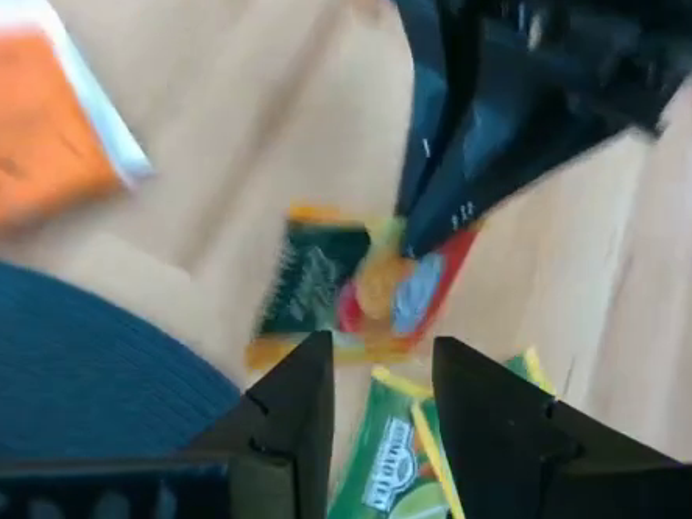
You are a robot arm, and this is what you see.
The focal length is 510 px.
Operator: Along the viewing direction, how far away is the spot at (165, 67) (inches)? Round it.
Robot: 8 in
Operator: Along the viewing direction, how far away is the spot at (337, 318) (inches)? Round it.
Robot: 6 in
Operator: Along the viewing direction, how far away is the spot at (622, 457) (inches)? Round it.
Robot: 2 in
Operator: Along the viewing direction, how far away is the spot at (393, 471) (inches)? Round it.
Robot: 7 in
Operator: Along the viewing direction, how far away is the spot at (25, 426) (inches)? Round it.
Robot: 6 in
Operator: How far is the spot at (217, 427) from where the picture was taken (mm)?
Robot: 65 mm
